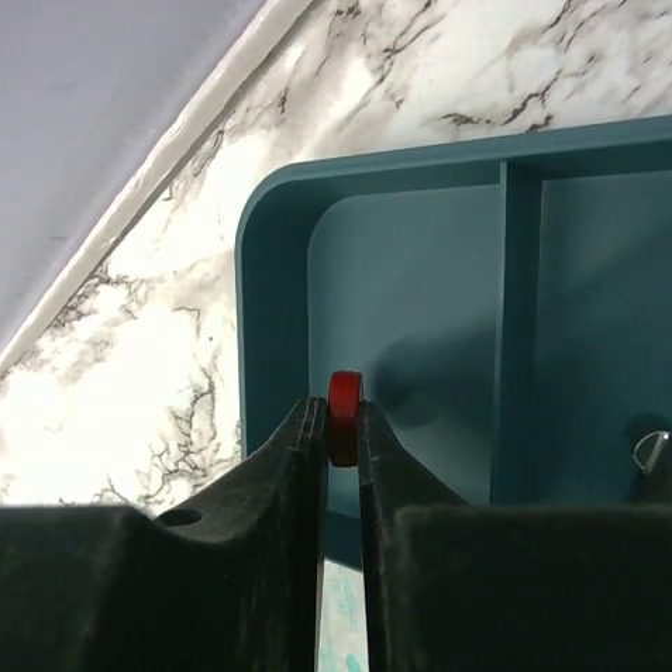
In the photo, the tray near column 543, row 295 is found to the right of the gripper.
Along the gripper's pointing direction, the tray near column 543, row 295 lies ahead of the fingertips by 16 mm.
